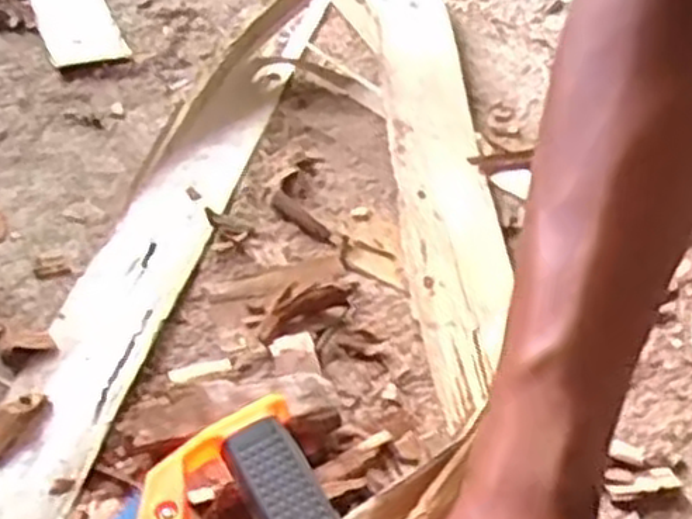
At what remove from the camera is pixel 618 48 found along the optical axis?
0.378 metres

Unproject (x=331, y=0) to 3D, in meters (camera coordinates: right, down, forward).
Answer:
(-0.014, -0.231, 0.856)

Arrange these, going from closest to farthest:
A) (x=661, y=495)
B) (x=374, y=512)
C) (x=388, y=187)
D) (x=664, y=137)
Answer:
(x=664, y=137)
(x=374, y=512)
(x=661, y=495)
(x=388, y=187)

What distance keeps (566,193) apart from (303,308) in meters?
0.246

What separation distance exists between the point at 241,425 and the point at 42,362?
139mm

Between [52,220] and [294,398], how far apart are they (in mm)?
226

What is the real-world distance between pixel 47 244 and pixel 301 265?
6.64 inches

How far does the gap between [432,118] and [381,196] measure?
0.096m

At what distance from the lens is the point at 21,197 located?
25.30 inches

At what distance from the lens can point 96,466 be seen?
0.506 m

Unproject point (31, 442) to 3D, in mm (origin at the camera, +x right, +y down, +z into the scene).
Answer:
(-171, 99, 508)

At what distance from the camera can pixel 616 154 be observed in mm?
367

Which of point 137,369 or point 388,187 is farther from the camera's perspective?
point 388,187

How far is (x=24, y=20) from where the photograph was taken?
788 mm

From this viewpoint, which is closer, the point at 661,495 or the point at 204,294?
the point at 661,495

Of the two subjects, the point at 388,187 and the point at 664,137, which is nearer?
the point at 664,137

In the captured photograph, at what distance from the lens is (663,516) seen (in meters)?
0.533

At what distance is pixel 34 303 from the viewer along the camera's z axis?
1.910 ft

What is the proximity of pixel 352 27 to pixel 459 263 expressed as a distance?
0.289 metres

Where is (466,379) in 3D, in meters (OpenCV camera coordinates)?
(0.071, 0.071, 0.579)

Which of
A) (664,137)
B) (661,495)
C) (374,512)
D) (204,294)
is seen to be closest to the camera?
(664,137)

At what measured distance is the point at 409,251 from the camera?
0.649 metres

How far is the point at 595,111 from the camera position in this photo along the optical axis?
381mm
